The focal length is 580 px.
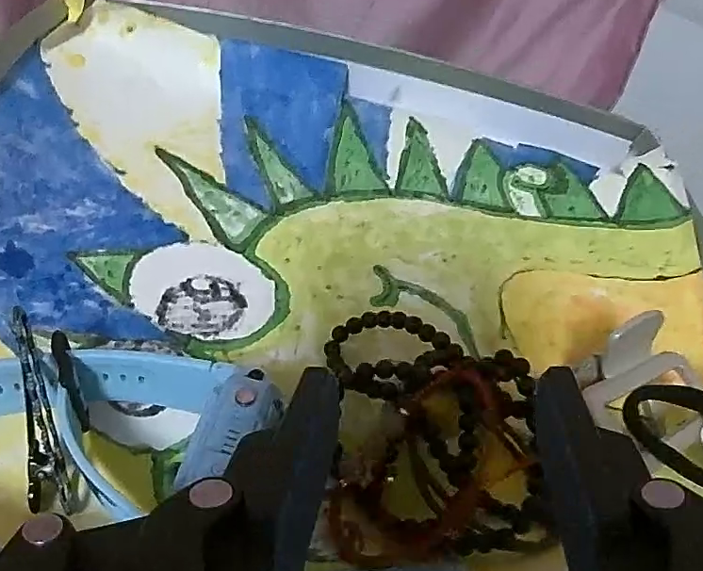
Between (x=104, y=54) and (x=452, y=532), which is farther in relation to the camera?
(x=104, y=54)

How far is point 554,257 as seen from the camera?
26.1 centimetres

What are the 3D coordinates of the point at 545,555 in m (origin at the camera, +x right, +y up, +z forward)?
(0.055, -0.083, 0.155)

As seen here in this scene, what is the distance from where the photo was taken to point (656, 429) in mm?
175

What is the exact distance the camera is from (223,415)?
0.438 ft

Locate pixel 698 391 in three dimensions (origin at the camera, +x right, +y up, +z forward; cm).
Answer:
(12.4, -4.1, 18.1)

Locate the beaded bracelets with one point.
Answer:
(429,451)

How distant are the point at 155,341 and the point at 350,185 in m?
0.116

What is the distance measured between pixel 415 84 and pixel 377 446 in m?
0.199

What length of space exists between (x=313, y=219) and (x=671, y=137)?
0.889 meters

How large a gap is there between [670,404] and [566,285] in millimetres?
83

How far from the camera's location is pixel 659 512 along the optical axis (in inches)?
2.74

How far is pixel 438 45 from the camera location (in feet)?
2.351

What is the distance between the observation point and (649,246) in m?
0.270

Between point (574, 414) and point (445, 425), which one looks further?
point (445, 425)

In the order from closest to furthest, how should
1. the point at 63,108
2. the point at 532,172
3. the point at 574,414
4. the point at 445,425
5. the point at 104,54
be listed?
the point at 574,414, the point at 445,425, the point at 63,108, the point at 104,54, the point at 532,172

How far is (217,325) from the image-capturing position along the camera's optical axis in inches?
7.76

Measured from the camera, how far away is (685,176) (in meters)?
0.949
